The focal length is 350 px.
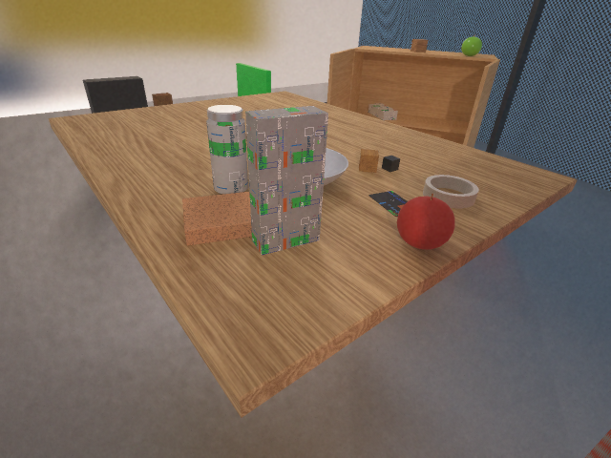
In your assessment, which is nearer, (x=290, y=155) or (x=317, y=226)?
(x=290, y=155)

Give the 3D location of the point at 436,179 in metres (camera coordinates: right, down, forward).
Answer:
(0.255, -0.096, 0.685)

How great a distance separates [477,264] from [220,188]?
1600 millimetres

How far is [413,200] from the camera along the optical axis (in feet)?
1.62

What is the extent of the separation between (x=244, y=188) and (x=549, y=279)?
174.0 centimetres

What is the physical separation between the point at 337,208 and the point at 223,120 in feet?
0.77

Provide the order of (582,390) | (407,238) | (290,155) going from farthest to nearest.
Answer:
(582,390) > (407,238) > (290,155)

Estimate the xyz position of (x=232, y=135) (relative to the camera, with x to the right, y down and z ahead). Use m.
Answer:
(-0.119, -0.151, 0.573)

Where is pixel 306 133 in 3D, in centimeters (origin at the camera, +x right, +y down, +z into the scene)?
(0.2, -11.5, 42.3)

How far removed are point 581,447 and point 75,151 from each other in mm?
1600

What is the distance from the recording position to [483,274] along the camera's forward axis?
1.75 meters

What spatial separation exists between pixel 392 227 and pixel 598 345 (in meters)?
1.39

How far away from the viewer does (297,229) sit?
491 millimetres

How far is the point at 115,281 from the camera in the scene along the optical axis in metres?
1.60

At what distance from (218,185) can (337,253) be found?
0.853 ft

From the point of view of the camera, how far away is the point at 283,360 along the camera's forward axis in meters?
0.34

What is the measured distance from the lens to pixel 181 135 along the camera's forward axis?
0.91 m

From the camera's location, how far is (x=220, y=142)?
0.58 metres

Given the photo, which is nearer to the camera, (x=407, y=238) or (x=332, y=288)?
(x=332, y=288)

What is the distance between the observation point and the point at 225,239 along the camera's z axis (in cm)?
51.2

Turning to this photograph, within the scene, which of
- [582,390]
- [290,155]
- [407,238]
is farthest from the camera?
[582,390]

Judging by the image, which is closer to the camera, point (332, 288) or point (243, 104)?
point (332, 288)

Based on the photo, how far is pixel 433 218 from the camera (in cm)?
46.8
